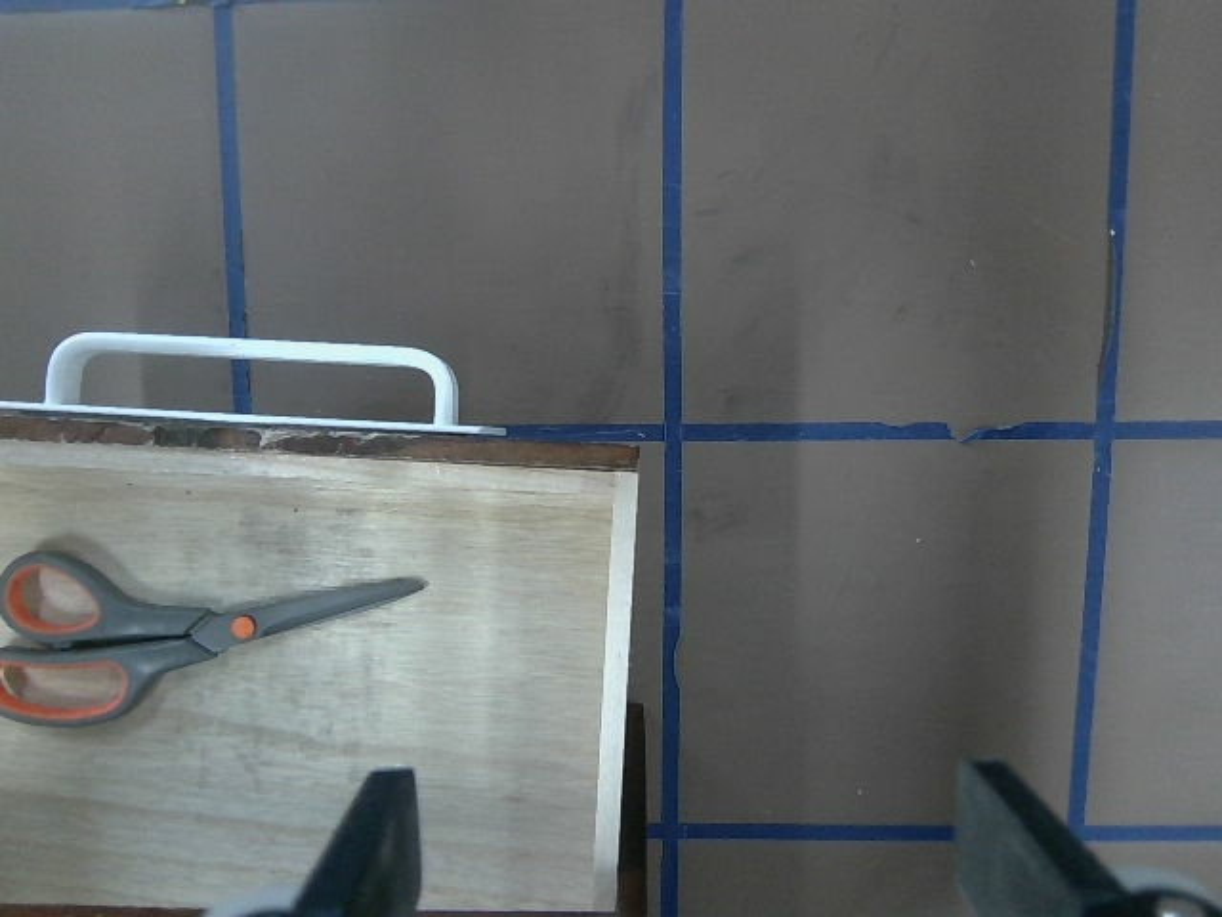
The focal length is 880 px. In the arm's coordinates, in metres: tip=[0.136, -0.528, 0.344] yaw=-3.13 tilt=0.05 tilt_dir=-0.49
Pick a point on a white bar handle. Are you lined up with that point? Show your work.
White bar handle: pixel (65, 367)
Where the gripper would land: (664, 518)
Offset right in the image ≈ -0.250 m
Offset up in the image ≈ 0.085 m
Image right, in the arm's axes = (cos(yaw), sin(yaw)) = (cos(-3.13), sin(-3.13)) = (-1.000, -0.012)
Image up, in the arm's axes = (-sin(yaw), cos(yaw)) = (0.012, -1.000)
Move = offset right · image right + offset up · image up = -0.250 · (-1.000, -0.012) + 0.085 · (0.012, -1.000) = (0.251, -0.082) m
Target = tip + move = (0.136, -0.528) + (0.251, -0.082) = (0.387, -0.610) m
Distance to move = √(0.251² + (-0.082)²) = 0.264 m
Lined up (within 0.02 m)? 0.264 ≥ 0.02, so no
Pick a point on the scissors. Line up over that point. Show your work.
Scissors: pixel (107, 640)
Where the gripper would land: (664, 518)
Offset right in the image ≈ -0.247 m
Offset up in the image ≈ -0.035 m
Image right, in the arm's axes = (cos(yaw), sin(yaw)) = (cos(-3.13), sin(-3.13)) = (-1.000, -0.012)
Image up, in the arm's axes = (-sin(yaw), cos(yaw)) = (0.012, -1.000)
Move = offset right · image right + offset up · image up = -0.247 · (-1.000, -0.012) + (-0.035) · (0.012, -1.000) = (0.247, 0.038) m
Target = tip + move = (0.136, -0.528) + (0.247, 0.038) = (0.383, -0.490) m
Distance to move = √(0.247² + 0.038²) = 0.250 m
Lined up before the move (within 0.02 m)? 0.250 ≥ 0.02, so no
